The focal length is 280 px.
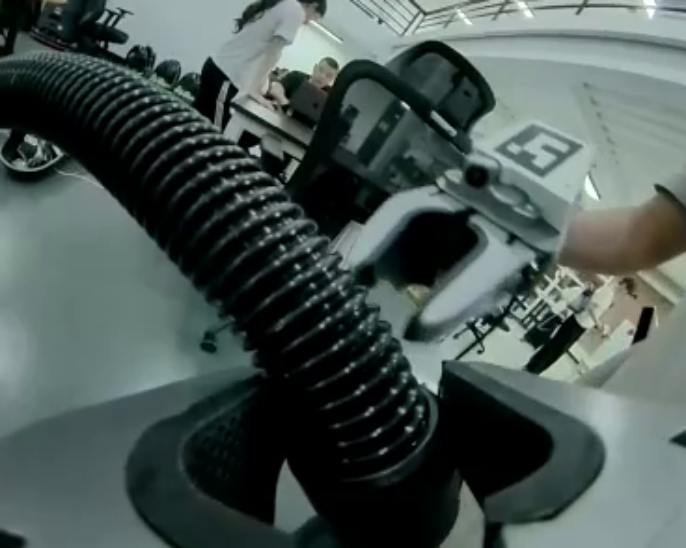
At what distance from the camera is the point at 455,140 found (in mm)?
642

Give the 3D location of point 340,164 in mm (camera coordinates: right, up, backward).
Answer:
(-10, 298, -732)

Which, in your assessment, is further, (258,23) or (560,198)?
(258,23)

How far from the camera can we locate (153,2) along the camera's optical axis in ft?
7.276

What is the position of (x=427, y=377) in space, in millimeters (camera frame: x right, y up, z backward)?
(521, -663, -1711)

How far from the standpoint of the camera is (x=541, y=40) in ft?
5.425

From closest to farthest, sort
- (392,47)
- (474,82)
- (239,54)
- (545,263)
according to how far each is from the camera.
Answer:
(545,263) < (474,82) < (239,54) < (392,47)

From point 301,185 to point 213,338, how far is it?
659 millimetres

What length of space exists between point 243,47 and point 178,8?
2975mm

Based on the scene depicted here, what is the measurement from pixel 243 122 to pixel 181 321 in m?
0.818

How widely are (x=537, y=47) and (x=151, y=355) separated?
343.5 centimetres

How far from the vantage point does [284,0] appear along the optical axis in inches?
41.03

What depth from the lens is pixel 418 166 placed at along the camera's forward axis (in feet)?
2.404

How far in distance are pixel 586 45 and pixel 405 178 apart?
2.317m

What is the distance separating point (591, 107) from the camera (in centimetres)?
194.3

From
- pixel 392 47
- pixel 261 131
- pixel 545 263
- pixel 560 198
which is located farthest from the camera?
pixel 392 47

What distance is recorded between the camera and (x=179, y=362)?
0.930 meters

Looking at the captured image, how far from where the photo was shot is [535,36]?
5.560ft

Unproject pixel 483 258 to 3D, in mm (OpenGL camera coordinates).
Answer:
(87, 8, -163)

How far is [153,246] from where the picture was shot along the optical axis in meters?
1.223

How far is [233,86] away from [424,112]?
1.210 meters

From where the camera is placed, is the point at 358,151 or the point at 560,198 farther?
the point at 358,151

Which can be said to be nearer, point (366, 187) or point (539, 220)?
point (539, 220)
